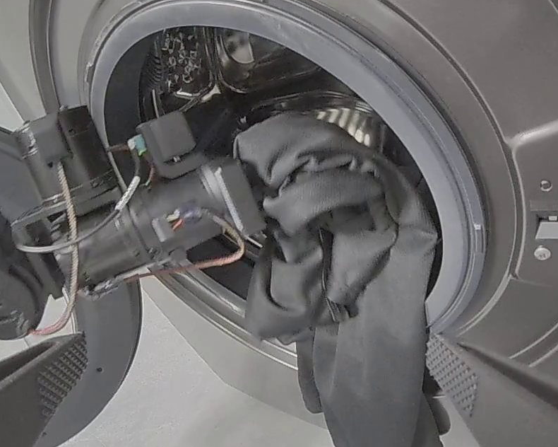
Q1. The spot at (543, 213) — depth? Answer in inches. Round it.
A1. Around 6 inches.

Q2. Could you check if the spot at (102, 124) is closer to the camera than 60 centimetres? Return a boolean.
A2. true

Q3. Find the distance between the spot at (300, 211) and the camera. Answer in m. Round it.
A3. Depth: 0.22 metres.

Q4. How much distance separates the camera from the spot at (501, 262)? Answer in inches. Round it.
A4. 7 inches from the camera.

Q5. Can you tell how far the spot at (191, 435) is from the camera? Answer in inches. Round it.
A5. Looks like 25 inches.

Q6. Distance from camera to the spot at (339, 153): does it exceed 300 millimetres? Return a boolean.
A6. false

